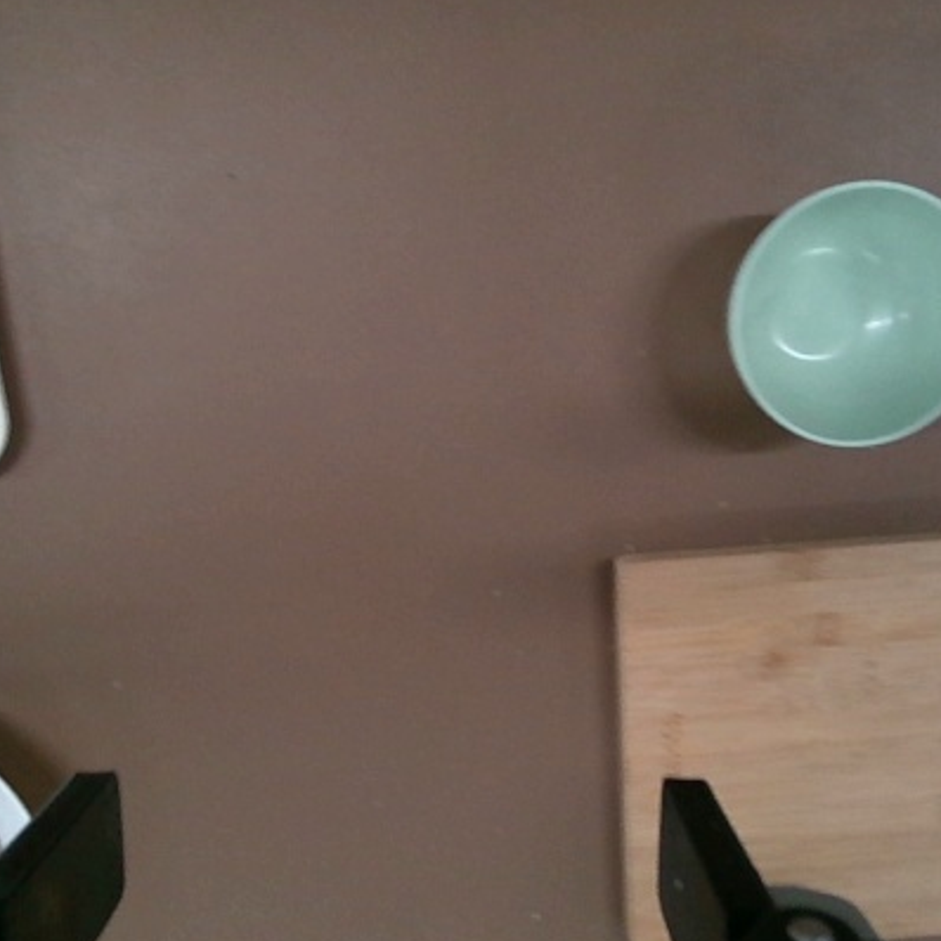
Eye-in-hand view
Prompt: How far laterally do the gripper fingers have to travel to be aligned with the wooden cutting board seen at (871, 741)?
a: 24.0 cm right b: 24.0 cm left
Response: a

Prompt: whats the distance to the green bowl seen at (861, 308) from the gripper fingers
a: 24.4 cm b: 38.2 cm
Response: b

Prompt: Approach-axis distance from fingertips to the wooden cutting board, please.
a: 65.7 cm b: 134.7 cm c: 32.1 cm d: 15.6 cm
Response: c

